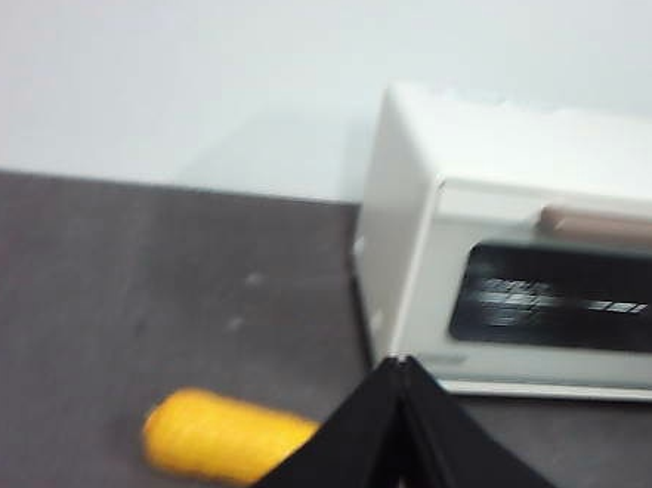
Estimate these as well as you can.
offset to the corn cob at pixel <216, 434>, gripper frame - 11.5 centimetres to the left, 19.0 centimetres down and 25.0 centimetres forward
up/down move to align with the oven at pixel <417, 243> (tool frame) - 8.9 centimetres down
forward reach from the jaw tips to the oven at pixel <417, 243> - 32.4 centimetres
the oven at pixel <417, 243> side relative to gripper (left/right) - right
